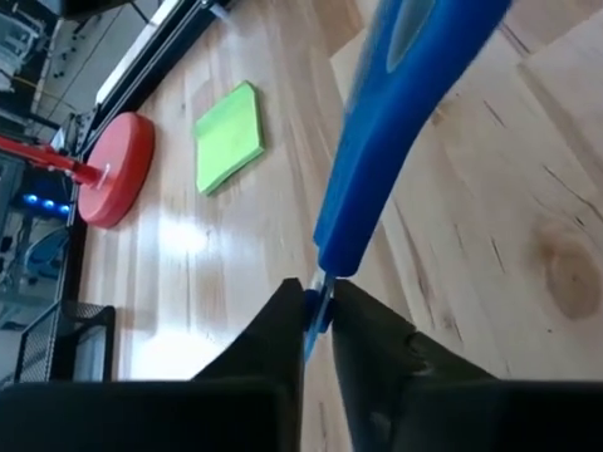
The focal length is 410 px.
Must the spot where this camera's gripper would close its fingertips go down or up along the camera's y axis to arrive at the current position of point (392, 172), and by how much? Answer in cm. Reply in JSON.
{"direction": "up", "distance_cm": 3.0}

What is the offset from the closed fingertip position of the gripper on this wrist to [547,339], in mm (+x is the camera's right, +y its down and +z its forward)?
(85, 22, 43)

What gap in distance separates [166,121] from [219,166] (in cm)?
17.5

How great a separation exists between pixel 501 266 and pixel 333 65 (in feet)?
0.61

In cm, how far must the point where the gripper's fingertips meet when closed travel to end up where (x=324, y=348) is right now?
11.9

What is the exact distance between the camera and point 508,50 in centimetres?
19.9

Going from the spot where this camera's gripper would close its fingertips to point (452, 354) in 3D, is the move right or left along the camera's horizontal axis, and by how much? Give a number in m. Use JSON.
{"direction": "right", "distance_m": 0.018}

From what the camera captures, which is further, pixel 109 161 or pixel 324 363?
pixel 109 161

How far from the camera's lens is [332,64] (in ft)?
0.95

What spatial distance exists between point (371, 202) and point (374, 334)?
25 mm

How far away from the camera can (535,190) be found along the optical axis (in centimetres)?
17.1

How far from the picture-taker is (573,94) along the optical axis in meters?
0.17

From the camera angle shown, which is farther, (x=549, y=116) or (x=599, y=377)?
(x=549, y=116)

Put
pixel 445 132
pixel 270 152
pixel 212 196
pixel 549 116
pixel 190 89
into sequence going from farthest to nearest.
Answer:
pixel 190 89
pixel 212 196
pixel 270 152
pixel 445 132
pixel 549 116

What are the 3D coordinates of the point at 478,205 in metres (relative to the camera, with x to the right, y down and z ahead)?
(0.080, -0.009, 0.187)

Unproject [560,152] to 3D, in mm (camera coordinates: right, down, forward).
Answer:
(106, -30, 170)

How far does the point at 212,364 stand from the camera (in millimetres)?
62

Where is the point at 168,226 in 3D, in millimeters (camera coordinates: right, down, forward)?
(-127, 1, 386)

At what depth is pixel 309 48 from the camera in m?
0.31

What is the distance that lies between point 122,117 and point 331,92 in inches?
12.89

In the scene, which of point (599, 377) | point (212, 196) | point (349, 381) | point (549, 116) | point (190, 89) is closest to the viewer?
point (349, 381)

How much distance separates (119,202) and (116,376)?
0.19 m

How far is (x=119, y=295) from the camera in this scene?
0.41 metres

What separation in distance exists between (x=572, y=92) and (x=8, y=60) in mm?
5182

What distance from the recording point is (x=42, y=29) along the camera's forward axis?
171.98 inches

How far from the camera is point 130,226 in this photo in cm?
45.0

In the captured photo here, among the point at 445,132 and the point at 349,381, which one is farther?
the point at 445,132
